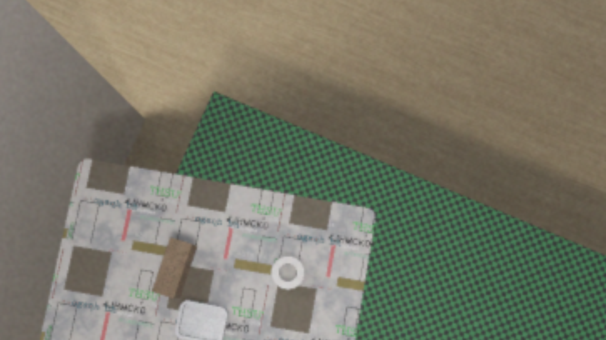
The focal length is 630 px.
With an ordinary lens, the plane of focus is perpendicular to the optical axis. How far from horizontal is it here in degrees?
approximately 10°

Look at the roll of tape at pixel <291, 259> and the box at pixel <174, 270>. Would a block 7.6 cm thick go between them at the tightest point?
yep

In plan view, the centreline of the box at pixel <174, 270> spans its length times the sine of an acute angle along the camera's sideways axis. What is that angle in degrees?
approximately 21°

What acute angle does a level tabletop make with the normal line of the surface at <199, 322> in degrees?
approximately 90°

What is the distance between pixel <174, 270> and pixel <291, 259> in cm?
approximately 19.7 cm

